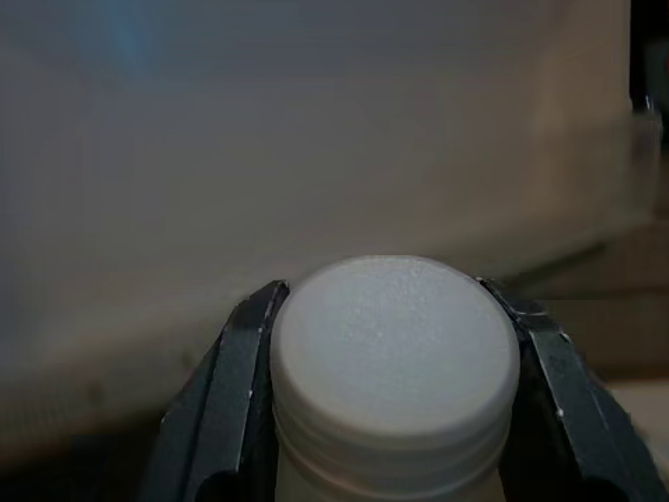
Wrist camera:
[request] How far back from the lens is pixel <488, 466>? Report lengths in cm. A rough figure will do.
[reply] It's roughly 8 cm from the lens.
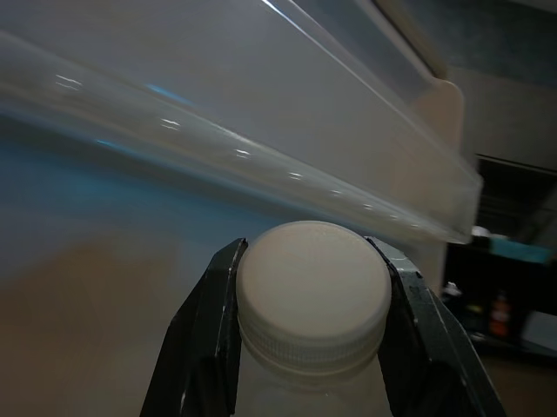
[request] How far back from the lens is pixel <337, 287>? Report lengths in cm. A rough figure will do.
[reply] It's roughly 8 cm from the lens.
